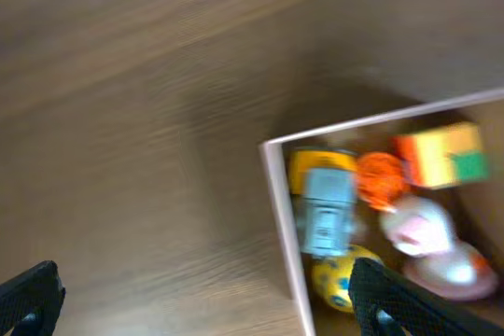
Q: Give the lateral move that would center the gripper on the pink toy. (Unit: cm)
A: 22.0cm to the right.
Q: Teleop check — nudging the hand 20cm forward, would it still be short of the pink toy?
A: No.
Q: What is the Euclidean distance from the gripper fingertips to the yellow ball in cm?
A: 24.5cm.
